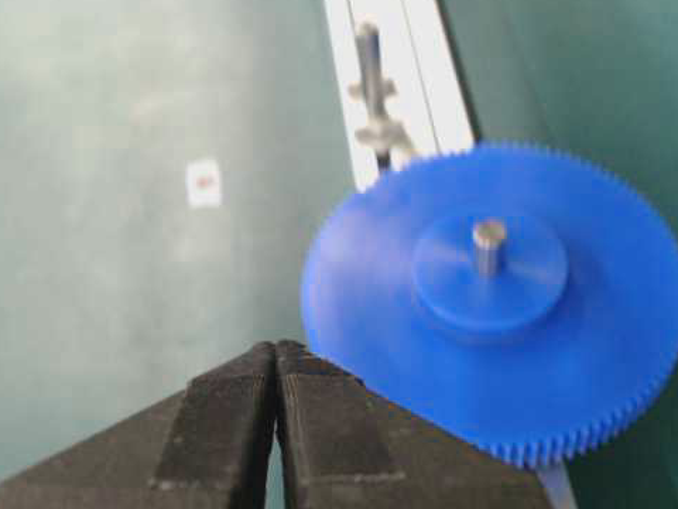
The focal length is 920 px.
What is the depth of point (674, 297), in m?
0.341
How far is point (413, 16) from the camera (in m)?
0.496
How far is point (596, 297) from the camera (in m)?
0.346
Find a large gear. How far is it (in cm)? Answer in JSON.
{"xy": [534, 357], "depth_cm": 33.6}
